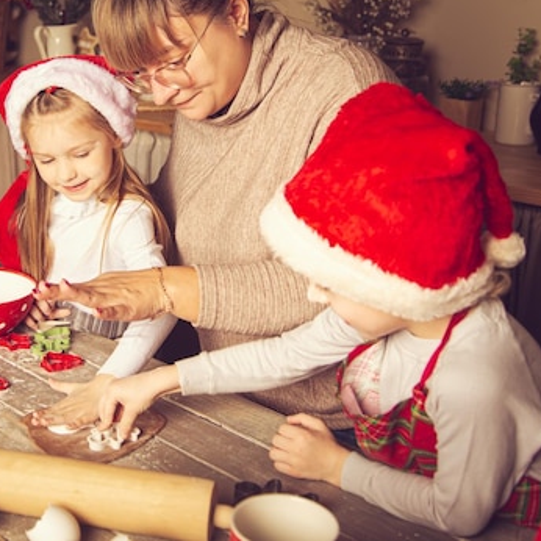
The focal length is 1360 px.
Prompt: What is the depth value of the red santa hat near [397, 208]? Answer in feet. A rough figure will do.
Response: 5ft

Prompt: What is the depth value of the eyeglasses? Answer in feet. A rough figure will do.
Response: 6ft

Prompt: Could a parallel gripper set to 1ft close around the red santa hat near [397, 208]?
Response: yes

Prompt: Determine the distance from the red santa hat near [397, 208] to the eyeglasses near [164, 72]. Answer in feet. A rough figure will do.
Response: 2ft

